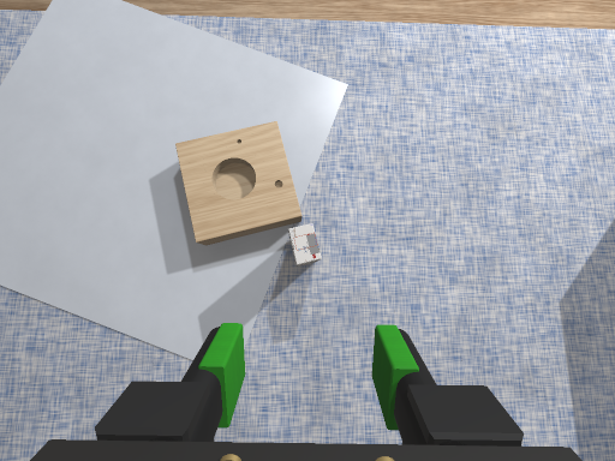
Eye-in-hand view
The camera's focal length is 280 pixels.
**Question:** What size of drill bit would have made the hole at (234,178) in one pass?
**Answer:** Approx. 5.3 cm

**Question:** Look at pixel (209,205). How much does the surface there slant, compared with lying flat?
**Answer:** Approx. 0 degrees

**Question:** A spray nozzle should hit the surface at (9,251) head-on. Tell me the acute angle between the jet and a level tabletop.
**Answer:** Approx. 90 degrees

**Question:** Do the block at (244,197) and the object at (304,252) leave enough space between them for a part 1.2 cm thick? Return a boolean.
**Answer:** True

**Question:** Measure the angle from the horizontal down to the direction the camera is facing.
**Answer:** Approx. 81 degrees

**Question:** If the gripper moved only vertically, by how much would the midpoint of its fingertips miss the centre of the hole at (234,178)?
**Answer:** Approx. 16.4 cm

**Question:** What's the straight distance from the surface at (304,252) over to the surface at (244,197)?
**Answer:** Approx. 11.4 cm

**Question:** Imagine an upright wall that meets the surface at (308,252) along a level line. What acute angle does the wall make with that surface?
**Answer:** Approx. 90 degrees

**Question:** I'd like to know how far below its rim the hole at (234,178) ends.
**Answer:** Approx. 1.7 cm

